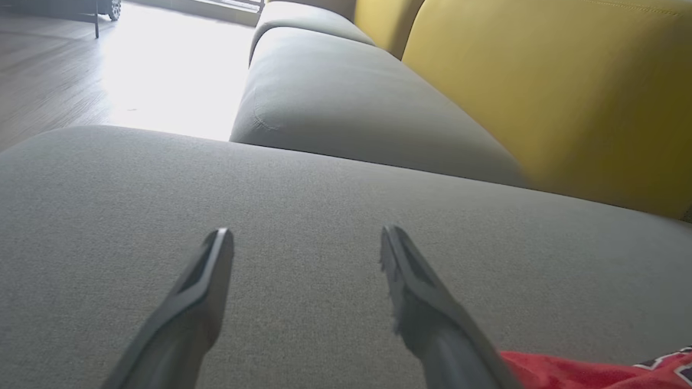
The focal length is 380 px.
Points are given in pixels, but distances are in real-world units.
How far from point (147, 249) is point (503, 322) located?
0.859 ft

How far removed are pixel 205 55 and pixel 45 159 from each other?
2096mm

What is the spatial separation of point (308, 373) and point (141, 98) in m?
1.530

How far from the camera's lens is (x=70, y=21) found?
2.154 metres

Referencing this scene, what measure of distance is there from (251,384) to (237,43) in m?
2.860

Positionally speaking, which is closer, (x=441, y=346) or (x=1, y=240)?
(x=441, y=346)

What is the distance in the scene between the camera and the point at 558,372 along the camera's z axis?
22.8 centimetres

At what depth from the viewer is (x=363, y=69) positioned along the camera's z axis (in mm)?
1071

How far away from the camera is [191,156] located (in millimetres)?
391

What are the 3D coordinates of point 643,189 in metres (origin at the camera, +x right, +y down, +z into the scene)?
(0.556, -0.008, 0.747)

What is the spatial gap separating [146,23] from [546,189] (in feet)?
9.435

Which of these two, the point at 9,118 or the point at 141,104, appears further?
the point at 141,104

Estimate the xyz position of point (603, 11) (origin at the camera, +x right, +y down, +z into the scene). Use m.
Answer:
(0.479, -0.341, 0.742)

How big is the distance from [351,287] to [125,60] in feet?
6.609

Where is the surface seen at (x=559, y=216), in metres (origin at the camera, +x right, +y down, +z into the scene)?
(0.255, 0.027, 0.474)

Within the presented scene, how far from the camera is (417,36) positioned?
5.000ft

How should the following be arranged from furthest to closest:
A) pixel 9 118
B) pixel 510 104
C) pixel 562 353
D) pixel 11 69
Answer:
1. pixel 11 69
2. pixel 9 118
3. pixel 510 104
4. pixel 562 353

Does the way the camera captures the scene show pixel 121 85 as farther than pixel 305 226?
Yes

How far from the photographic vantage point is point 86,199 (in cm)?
28.6

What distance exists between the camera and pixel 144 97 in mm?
1440

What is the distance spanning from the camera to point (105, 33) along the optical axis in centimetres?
211.6

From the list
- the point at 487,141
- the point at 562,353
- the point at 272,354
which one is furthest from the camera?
the point at 487,141

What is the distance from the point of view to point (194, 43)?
238.6 cm
